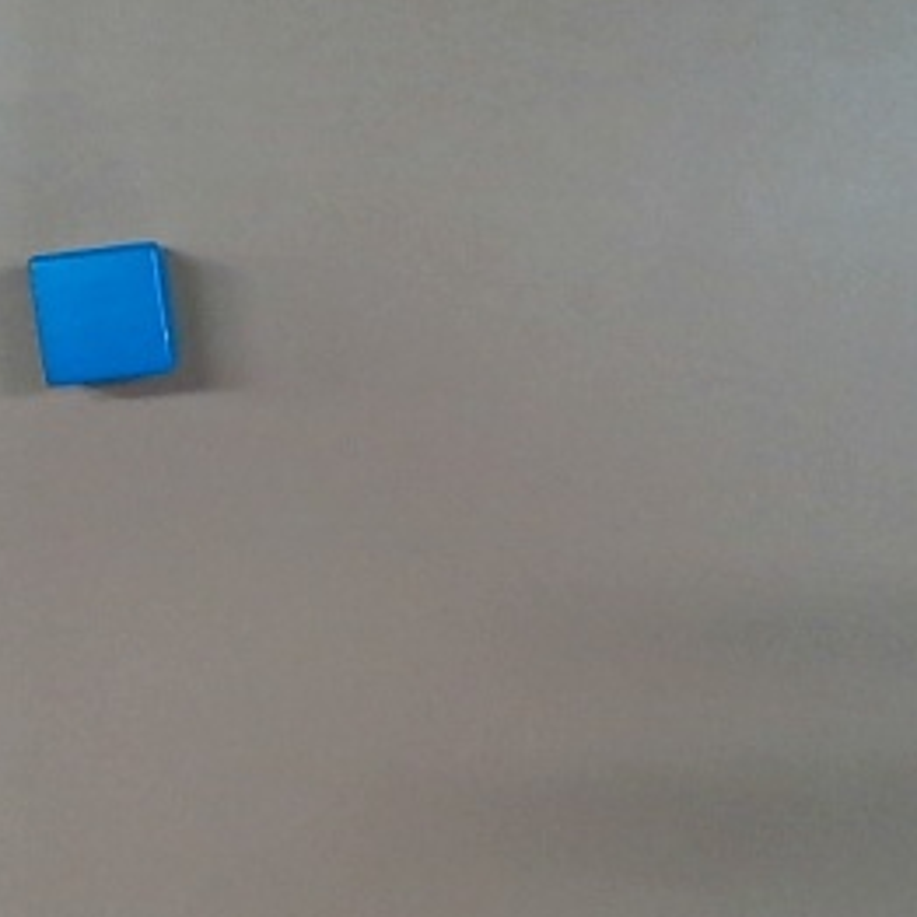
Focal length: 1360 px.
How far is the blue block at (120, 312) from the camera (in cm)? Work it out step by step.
Physical size ≈ 5.2 cm
Edges: (35, 324), (171, 306)
Size in pixels = √((171 - 35)² + (324 - 306)²) = 137 px
Distance = focal length × physical size / size in pixels = 1360 × 5.2 / 137 = 51.6 cm
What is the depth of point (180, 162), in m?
0.548
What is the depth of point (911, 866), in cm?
62.5
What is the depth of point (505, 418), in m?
0.574
